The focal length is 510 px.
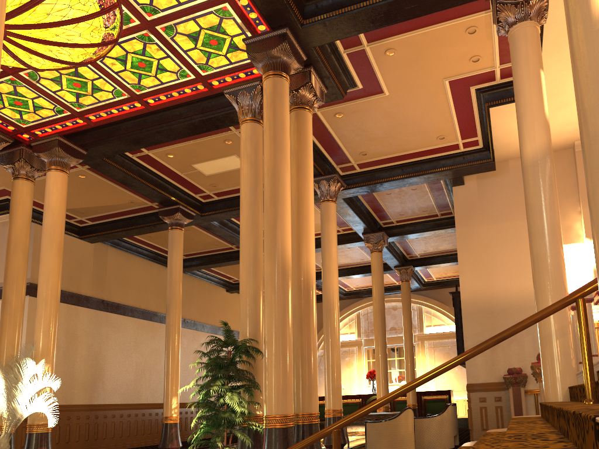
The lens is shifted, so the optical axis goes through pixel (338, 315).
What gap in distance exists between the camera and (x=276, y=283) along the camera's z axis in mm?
6251

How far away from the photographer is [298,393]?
6.82m

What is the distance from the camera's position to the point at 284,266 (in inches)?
249

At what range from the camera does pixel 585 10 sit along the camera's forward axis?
161 centimetres

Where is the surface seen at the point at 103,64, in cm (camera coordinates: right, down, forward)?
(-359, -375, 762)

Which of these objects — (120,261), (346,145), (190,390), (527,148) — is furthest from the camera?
(190,390)

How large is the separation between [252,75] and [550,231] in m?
5.28

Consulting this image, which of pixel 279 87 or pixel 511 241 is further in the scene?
pixel 511 241

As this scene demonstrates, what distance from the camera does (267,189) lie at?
651cm

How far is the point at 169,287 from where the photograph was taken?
12.0 metres

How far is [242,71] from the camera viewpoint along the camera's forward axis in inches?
311

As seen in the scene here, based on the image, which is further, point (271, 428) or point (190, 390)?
point (190, 390)

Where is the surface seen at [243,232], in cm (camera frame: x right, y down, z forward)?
(-144, -121, 750)

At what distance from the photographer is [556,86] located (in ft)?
29.1

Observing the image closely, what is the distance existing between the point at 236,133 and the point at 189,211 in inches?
134

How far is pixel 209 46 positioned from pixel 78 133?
3.63 metres

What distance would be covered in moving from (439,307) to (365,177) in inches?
470

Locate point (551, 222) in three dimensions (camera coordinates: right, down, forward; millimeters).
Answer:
(2318, -1021, 5602)

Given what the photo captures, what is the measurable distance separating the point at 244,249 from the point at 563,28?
18.6ft

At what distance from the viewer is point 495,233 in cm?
1137

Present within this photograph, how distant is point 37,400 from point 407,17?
773cm

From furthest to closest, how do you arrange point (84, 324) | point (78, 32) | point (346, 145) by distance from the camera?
1. point (84, 324)
2. point (346, 145)
3. point (78, 32)

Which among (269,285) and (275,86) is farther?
(275,86)
